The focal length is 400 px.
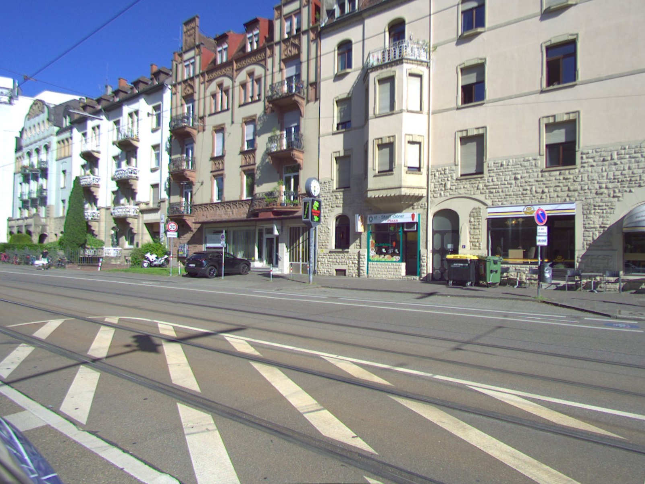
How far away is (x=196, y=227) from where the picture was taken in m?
32.5

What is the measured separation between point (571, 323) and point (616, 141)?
1040cm

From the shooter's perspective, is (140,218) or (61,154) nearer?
(140,218)

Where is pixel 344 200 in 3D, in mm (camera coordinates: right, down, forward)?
(1348, -2366, 23682)

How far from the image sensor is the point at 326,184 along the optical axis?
24.6 m

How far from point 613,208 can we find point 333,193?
14.0 metres

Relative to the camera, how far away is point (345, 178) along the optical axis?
24.0 metres

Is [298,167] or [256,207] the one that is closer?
[298,167]

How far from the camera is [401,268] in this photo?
21.2 m

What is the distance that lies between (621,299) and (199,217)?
2786cm

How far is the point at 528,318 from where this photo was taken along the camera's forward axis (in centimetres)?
1019

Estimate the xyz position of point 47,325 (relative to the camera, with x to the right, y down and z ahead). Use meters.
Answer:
(-5.41, 1.60, 8.12)

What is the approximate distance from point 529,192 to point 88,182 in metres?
41.6

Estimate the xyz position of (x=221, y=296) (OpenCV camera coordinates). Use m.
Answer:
(-3.73, 1.95, 14.99)

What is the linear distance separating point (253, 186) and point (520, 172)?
17.4 m

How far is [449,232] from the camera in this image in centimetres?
2001

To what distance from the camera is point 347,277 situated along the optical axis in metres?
23.1

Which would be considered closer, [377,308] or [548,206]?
[377,308]

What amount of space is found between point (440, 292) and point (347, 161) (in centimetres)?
1088

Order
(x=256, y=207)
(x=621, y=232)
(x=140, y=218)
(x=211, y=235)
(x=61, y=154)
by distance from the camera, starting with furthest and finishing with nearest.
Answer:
1. (x=61, y=154)
2. (x=140, y=218)
3. (x=211, y=235)
4. (x=256, y=207)
5. (x=621, y=232)

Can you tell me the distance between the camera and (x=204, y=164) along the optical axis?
32.2 m

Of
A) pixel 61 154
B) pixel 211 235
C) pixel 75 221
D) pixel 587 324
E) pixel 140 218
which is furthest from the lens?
pixel 61 154

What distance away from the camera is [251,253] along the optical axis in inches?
1125
